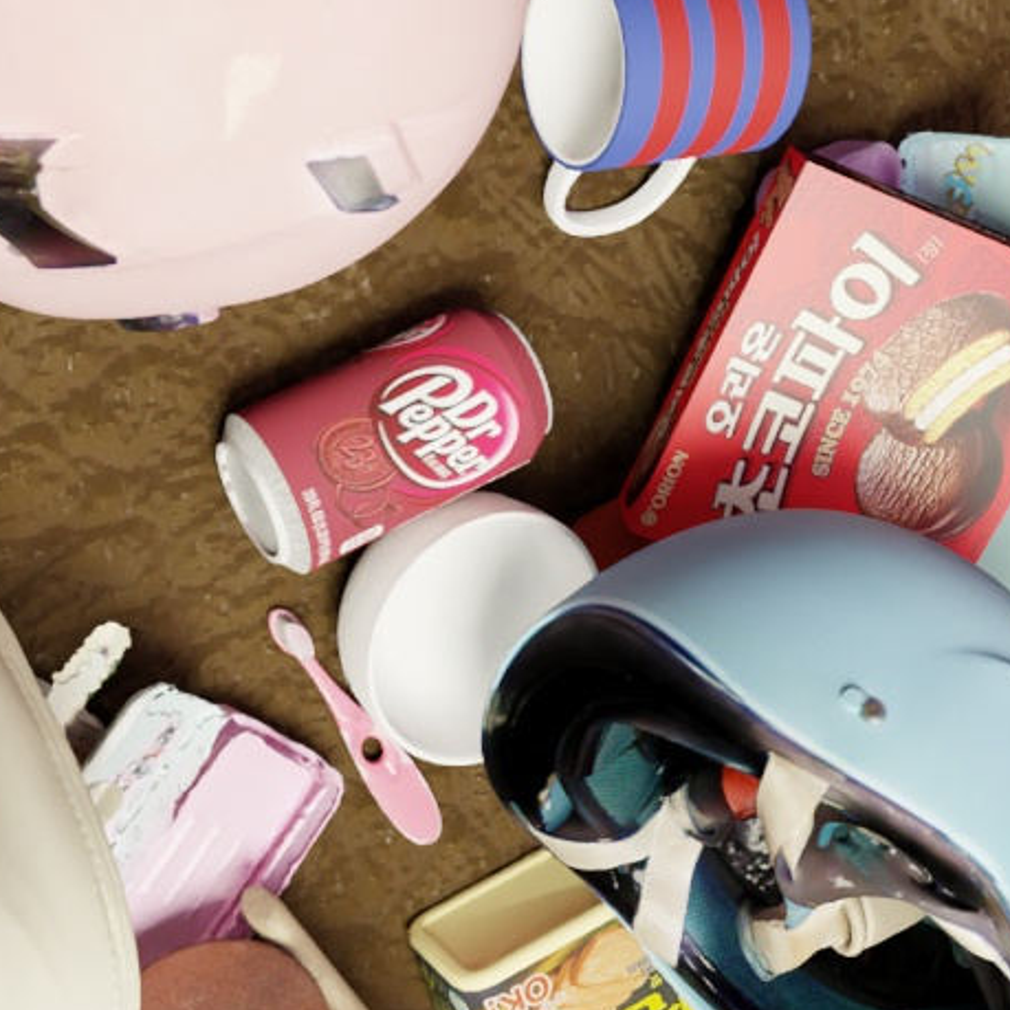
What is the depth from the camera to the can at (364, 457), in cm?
74.1
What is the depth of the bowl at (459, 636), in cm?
78.9
